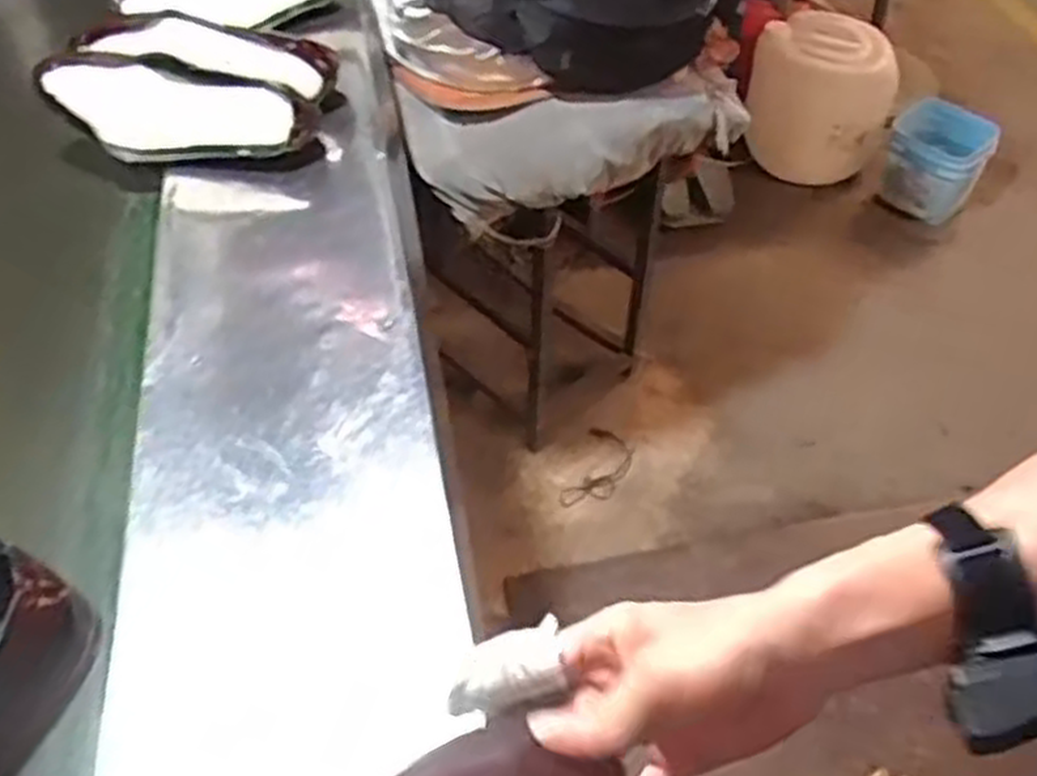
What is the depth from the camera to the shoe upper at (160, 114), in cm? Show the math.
Edge pixels: (33, 78), (315, 135)
Real span across the view ≈ 30.8 cm
Span in the image = √((315 − 33)² + (135 − 78)²) = 288 px
Focal length ≈ 940 px
Distance from the camera = focal length × real span / span in the image = 940 × 30.8 / 288 = 100.5 cm
